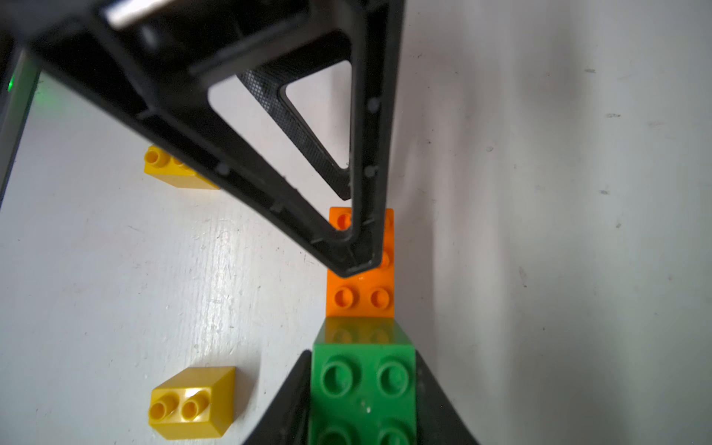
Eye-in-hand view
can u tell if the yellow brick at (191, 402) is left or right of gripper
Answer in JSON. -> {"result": "left"}
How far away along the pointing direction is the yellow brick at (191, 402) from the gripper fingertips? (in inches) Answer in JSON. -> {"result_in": 0.6}
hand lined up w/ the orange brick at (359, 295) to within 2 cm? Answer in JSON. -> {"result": true}
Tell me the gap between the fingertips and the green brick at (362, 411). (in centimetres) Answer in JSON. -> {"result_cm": 2.3}
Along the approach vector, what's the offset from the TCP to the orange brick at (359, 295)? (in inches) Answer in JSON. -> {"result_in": 1.0}
